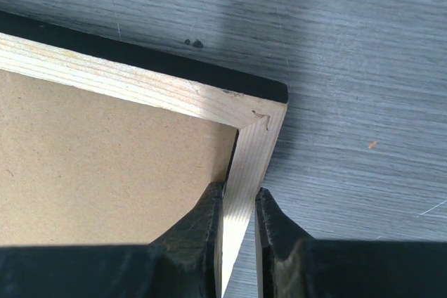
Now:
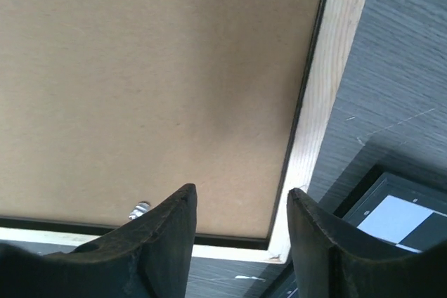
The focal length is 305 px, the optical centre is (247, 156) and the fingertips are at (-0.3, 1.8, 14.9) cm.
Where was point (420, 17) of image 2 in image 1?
[332, 177]
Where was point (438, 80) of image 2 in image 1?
[374, 216]
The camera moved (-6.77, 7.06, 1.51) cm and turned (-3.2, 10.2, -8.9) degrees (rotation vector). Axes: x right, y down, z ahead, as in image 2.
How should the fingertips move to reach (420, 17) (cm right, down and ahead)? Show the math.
Same point in image 1: (332, 177)
Lens distortion: small
Corrected for the turn = (332, 177) rotated by (3.2, -10.2, 8.9) degrees = (273, 168)
Disparity in y = 168 - 17 = 151 px
Pixels from centre = 168 - 156 = 12 px
Depth = (focal length · move down - pixels from centre · move ahead) / disparity = (305 · 7.06 - 12 · 1.51) / 151 = (2153.3 - 18.12) / 151 = 2135.18 / 151 = 14.1 cm
Right of the camera = (x - centre x) · depth / focal length = (420 - 247) · 14.1 / 305 = 8.0 cm
Down from the camera = (y - centre y) · depth / focal length = (17 - 156) · 14.1 / 305 = -6.4 cm
From the fingertips = (right, down, depth) - fingertips = (8.0, -6.4, 14.1) - (-0.3, 1.8, 14.9) = (8.3, -8.2, -0.8) cm
If I closed now, would that point be between the fingertips? no
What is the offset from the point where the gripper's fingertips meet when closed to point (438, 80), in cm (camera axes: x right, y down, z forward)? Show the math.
Same point in image 1: (374, 216)
Lens distortion: small
Corrected for the turn = (374, 216) rotated by (3.2, -10.2, 8.9) degrees = (305, 209)
Disparity in x = 305 - 438 = -133 px
Pixels from centre = 305 - 247 = 58 px
Depth = (focal length · move right - pixels from centre · move ahead) / disparity = (305 · (-6.77) - 58 · 1.51) / (-133) = (-2064.85 - 87.58) / (-133) = -2152.43 / (-133) = 16.2 cm
Right of the camera ≈ 10.3 cm
Down from the camera ≈ -4.1 cm
From the fingertips = (right, down, depth) - fingertips = (10.3, -4.1, 16.2) - (-0.3, 1.8, 14.9) = (10.6, -5.9, 1.3) cm
If I closed now, would that point be between the fingertips? no
